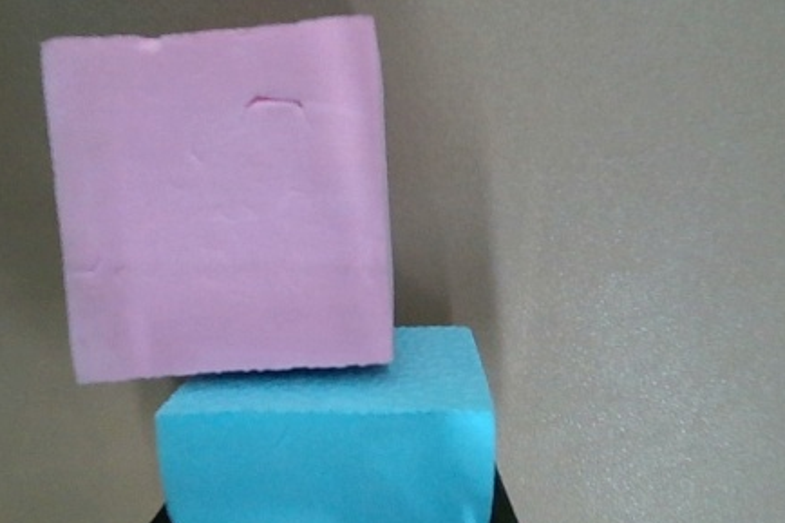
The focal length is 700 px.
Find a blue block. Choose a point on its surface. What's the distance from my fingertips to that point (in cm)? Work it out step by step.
Where the fingertips would meet: pixel (345, 487), depth ≈ 16.4 cm
Blue block: pixel (328, 493), depth ≈ 11.6 cm
Ahead = object depth - fingertip depth = 11.6 - 16.4 = -4.8 cm
Right of the fingertips ≈ 0.0 cm
Down from the fingertips ≈ -1.6 cm
Distance = sqrt(ahead^2 + right^2 + down^2) = sqrt((-4.8)^2 + 0.0^2 + (-1.6)^2) = 5.1 cm
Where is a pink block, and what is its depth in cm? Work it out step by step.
Position in the image: (219, 156)
Edge pixels: (208, 30), (234, 370)
Size in the image = sqrt((234 - 208)^2 + (370 - 30)^2) = 341 px
Real size ≈ 6.1 cm
Distance = focal length * real size / size in the image = 700 * 6.1 / 341 = 12.5 cm
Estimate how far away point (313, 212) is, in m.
0.12
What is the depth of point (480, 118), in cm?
18.0
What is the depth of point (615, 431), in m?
0.19
